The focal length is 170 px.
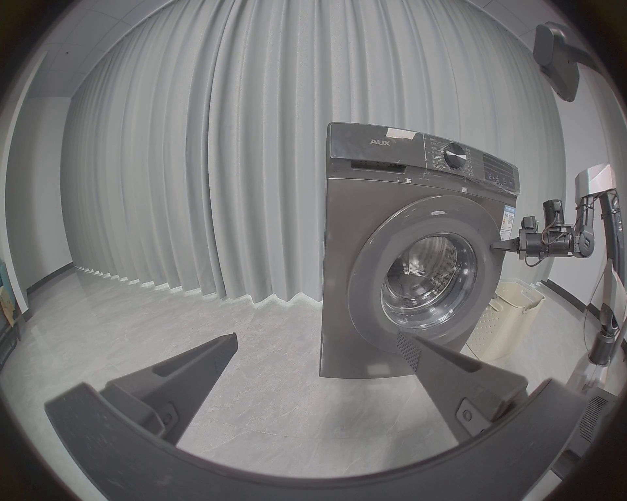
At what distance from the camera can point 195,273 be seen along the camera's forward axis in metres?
1.066

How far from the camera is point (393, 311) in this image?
1.621ft

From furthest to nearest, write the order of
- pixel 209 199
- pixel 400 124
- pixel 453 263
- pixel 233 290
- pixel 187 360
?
1. pixel 233 290
2. pixel 209 199
3. pixel 400 124
4. pixel 453 263
5. pixel 187 360

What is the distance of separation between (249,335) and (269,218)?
25.28 inches

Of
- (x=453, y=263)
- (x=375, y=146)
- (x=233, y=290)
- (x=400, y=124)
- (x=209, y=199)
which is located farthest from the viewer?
(x=233, y=290)

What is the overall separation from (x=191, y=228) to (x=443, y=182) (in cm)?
120.1

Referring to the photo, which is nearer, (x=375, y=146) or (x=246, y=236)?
(x=375, y=146)

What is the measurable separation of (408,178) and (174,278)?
1.533m

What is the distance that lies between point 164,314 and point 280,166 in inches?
46.47

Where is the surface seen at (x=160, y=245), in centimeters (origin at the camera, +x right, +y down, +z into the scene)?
(-110.3, -3.4, 97.7)

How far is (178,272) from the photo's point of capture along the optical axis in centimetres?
102.1

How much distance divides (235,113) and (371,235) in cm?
96.0

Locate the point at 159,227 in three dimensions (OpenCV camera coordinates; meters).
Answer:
(-1.078, -0.160, 0.940)

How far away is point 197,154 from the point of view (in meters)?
0.778

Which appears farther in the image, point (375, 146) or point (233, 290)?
point (233, 290)

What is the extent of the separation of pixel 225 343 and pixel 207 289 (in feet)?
4.008

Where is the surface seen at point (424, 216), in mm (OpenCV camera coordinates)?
(268, -81, 355)

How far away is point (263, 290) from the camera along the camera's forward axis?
108.0 cm

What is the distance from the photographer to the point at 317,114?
70.3 centimetres

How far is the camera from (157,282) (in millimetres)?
1118

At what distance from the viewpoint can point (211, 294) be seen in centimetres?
109.9

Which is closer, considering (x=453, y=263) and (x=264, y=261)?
(x=453, y=263)

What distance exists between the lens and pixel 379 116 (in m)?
0.705
